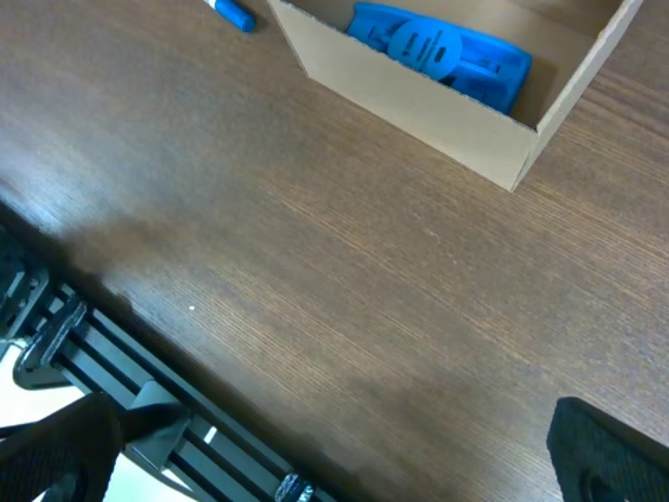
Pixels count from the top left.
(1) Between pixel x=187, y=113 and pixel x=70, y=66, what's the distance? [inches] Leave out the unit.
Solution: 5.9
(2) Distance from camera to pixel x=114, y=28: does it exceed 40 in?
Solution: nope
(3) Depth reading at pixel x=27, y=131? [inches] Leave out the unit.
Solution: 17.4
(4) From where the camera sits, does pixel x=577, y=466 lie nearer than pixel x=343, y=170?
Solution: yep
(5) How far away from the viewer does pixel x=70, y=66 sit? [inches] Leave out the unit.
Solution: 17.5
